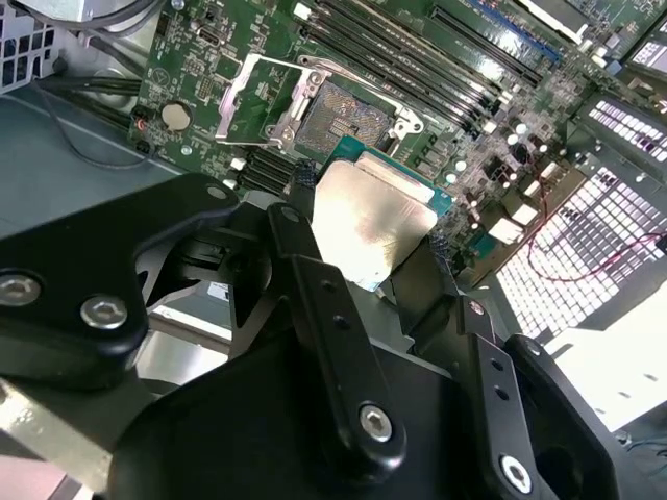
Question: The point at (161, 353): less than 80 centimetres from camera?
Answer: yes

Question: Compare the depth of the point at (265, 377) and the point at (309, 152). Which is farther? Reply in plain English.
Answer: The point at (309, 152) is more distant.

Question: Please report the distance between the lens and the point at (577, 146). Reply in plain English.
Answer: Roughly 30.0 centimetres from the viewpoint.

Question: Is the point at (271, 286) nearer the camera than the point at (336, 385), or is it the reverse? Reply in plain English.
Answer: The point at (336, 385).

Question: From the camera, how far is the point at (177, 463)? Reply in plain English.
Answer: 5.3 centimetres from the camera.

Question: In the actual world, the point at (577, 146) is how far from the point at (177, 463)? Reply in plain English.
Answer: ~33.4 centimetres

